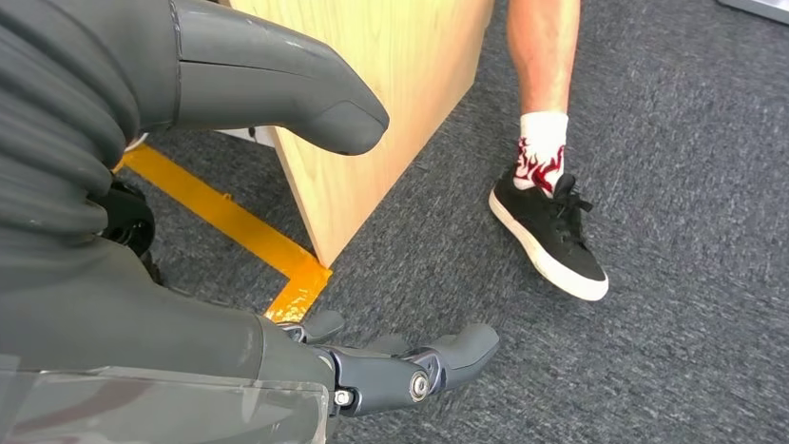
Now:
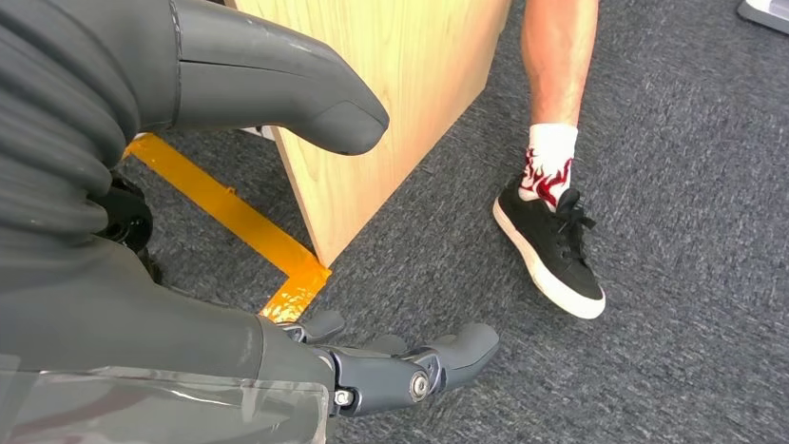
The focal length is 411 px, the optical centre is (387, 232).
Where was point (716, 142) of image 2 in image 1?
[703, 124]
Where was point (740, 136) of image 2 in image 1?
[725, 118]
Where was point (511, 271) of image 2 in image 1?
[511, 261]
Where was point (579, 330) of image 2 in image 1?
[581, 316]
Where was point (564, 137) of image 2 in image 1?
[555, 124]
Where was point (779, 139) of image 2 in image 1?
[764, 119]
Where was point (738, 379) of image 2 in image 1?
[739, 355]
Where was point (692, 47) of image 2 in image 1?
[674, 34]
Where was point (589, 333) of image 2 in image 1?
[591, 318]
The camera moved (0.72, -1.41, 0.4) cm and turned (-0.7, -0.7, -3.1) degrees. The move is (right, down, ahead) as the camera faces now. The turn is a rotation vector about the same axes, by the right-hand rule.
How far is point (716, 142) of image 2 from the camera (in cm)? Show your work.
Match in image 1: (703, 124)
Lens distortion: small
Without the rotation = (703, 124) rotated by (0.7, 0.7, 3.1) degrees = (718, 135)
Disparity in y = 135 − 142 = -7 px, too small to triangulate
Estimated depth ≈ 91.6 cm
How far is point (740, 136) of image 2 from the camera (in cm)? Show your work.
Match in image 1: (725, 118)
Lens distortion: small
Without the rotation = (725, 118) rotated by (0.7, 0.7, 3.1) degrees = (741, 130)
Disparity in y = 130 − 136 = -6 px, too small to triangulate
Estimated depth ≈ 92.5 cm
